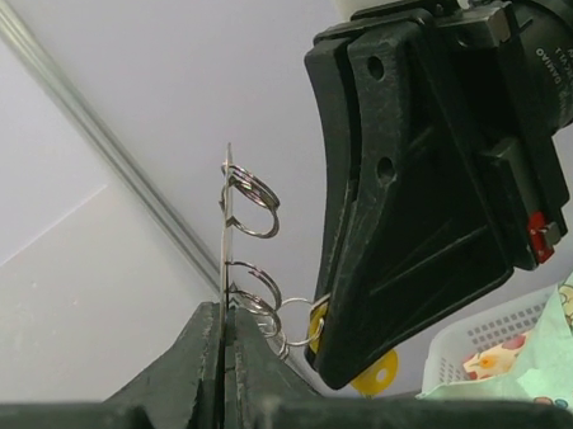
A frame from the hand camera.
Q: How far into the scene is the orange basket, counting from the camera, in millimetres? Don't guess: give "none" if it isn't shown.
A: none
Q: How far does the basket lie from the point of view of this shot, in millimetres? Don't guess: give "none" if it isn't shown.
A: Around 776 millimetres.
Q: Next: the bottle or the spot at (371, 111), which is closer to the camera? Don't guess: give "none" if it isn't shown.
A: none
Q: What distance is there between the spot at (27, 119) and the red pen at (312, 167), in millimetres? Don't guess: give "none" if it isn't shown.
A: none
